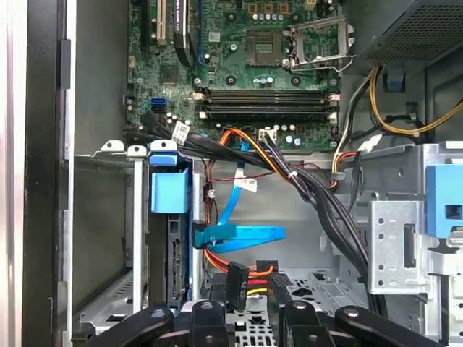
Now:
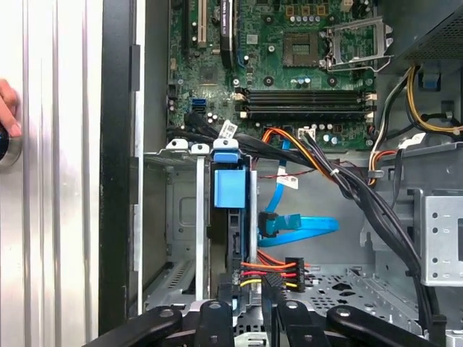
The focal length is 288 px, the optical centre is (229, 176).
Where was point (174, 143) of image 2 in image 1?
[110, 145]
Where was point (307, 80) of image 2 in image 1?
[270, 80]
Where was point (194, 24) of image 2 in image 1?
[153, 20]
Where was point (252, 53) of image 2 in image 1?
[214, 52]
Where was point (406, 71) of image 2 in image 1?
[370, 71]
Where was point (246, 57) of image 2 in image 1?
[207, 55]
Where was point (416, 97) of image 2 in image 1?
[379, 98]
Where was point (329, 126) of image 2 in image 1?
[292, 127]
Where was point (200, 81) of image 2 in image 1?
[160, 80]
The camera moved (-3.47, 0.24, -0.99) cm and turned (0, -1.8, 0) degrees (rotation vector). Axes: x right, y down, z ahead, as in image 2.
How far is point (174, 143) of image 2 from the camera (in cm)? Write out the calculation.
Match in image 1: (110, 145)
Lens distortion: small
Corrected for the turn = (110, 145) rotated by (0, 1.8, 0) degrees = (120, 145)
Parallax in x = 120 - 174 = -54 px
Pixels from centre = 120 - 229 = -109 px
Depth = (focal length * move right - pixels from centre * move ahead) / parallax = (288 * (-3.47) - (-109) * (-0.99)) / (-54) = (-999.36 - 107.91) / (-54) = -1107.27 / (-54) = 20.5 cm
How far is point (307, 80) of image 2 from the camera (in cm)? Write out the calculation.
Match in image 1: (270, 80)
Lens distortion: small
Corrected for the turn = (270, 80) rotated by (0, 1.8, 0) degrees = (279, 80)
Parallax in x = 279 - 307 = -28 px
Pixels from centre = 279 - 229 = 50 px
Depth = (focal length * move right - pixels from centre * move ahead) / parallax = (288 * (-3.47) - 50 * (-0.99)) / (-28) = (-999.36 - (-49.5)) / (-28) = -949.86 / (-28) = 33.9 cm
